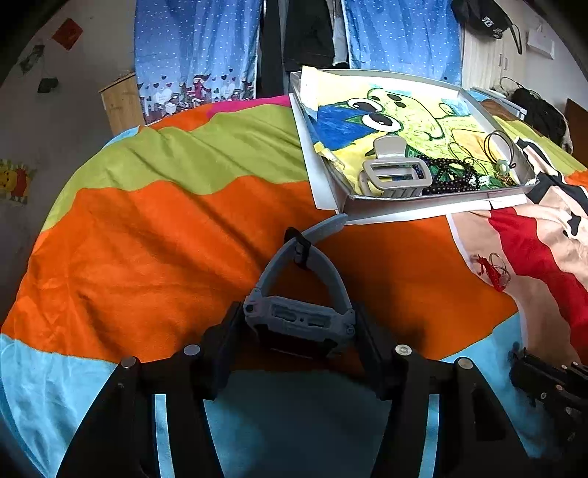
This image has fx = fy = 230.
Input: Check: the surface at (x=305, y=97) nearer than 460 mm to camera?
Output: yes
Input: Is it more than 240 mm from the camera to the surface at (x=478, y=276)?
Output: no
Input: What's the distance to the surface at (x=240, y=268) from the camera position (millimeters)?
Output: 155
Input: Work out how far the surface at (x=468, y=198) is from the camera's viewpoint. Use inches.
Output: 7.2
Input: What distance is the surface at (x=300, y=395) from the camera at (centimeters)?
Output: 9.3
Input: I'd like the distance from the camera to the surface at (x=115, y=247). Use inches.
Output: 5.5
